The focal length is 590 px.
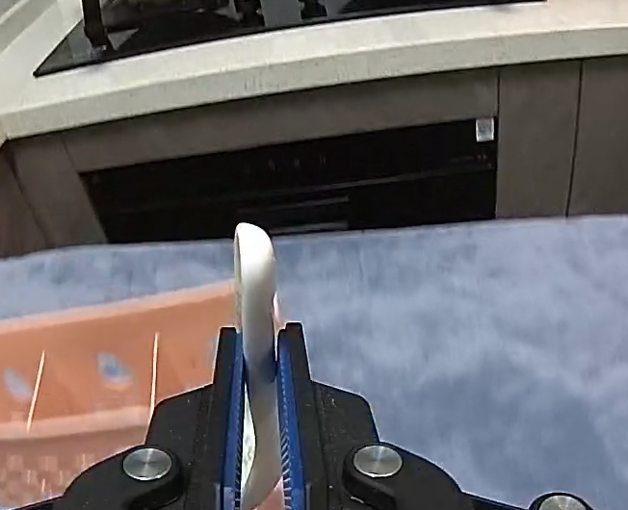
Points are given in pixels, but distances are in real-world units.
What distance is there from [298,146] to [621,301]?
0.492 meters

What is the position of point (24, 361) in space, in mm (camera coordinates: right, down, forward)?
(-149, 58, 282)

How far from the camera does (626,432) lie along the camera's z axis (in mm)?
313

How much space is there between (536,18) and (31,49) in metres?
0.812

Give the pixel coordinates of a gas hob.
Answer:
(298, 6)

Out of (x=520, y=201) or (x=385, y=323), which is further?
(x=520, y=201)

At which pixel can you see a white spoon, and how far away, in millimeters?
[256,314], 105 millimeters

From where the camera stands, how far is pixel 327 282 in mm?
467

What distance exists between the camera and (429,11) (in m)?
0.743

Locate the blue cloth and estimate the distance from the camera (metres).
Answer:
(548, 371), 0.360 metres

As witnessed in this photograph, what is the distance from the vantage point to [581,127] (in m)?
0.763

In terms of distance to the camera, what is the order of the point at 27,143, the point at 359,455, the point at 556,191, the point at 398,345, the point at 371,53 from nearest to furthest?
the point at 359,455
the point at 398,345
the point at 371,53
the point at 27,143
the point at 556,191

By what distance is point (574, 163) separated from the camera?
2.638 feet

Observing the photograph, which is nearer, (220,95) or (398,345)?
(398,345)

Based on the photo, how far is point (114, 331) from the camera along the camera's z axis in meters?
0.274

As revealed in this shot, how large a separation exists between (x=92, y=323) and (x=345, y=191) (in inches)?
23.49

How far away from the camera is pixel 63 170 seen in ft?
2.607

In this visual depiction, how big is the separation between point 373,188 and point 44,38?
0.647 metres

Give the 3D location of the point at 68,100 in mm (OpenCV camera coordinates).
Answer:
(-318, -198, 712)

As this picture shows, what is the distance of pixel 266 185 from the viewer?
82.4 centimetres
